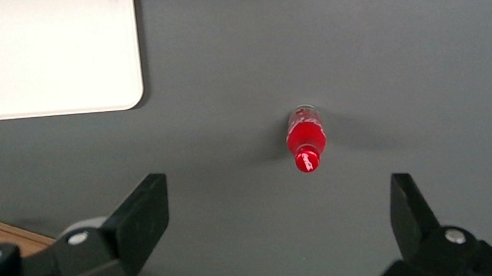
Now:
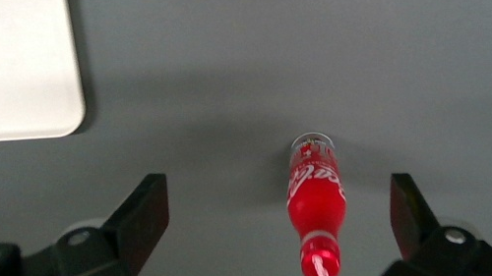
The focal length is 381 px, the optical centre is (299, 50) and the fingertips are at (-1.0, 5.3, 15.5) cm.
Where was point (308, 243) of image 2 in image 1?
[300, 149]
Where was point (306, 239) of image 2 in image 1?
[298, 148]
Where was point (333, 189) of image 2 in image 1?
[316, 128]
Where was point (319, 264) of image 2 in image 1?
[306, 158]
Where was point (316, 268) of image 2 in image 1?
[304, 160]
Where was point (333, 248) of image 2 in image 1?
[315, 152]
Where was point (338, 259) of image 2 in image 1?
[318, 159]
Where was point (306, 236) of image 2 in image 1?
[298, 147]
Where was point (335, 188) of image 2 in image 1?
[318, 127]
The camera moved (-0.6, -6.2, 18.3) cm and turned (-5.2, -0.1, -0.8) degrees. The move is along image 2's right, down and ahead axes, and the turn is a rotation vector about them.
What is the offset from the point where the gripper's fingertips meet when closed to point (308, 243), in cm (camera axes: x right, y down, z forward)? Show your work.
Same point in image 1: (300, 149)
Lens distortion: small
Corrected for the turn = (300, 149) rotated by (5.2, 0.1, 0.8) degrees = (300, 113)
Shift in y = 113 - 243 = -130 px
Pixels from centre = 113 - 50 = 63 px
Depth = (focal length * move down - pixels from centre * move ahead) / shift = (381 * (-6.2) - 63 * 18.3) / (-130) = (-2362.2 - 1152.9) / (-130) = -3515.1 / (-130) = 27.0 cm
Right of the camera ≈ 0.7 cm
Down from the camera ≈ 13.9 cm
Offset = (right, down, depth) - fingertips = (0.7, 13.9, 27.0) - (-1.0, 5.3, 15.5) = (1.7, 8.6, 11.5) cm
Would closing now pinch that exact spot? no
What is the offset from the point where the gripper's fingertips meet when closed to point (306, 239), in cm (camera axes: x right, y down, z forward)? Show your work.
Same point in image 1: (298, 148)
Lens distortion: small
Corrected for the turn = (298, 148) rotated by (5.2, 0.1, 0.8) degrees = (298, 112)
Shift in y = 112 - 239 = -127 px
Pixels from centre = 112 - 50 = 62 px
Depth = (focal length * move down - pixels from centre * move ahead) / shift = (381 * (-6.2) - 62 * 18.3) / (-127) = (-2362.2 - 1134.6) / (-127) = -3496.8 / (-127) = 27.5 cm
Right of the camera ≈ 0.5 cm
Down from the camera ≈ 13.8 cm
Offset = (right, down, depth) - fingertips = (0.5, 13.8, 27.5) - (-1.0, 5.3, 15.5) = (1.5, 8.5, 12.0) cm
Would closing now pinch that exact spot? no
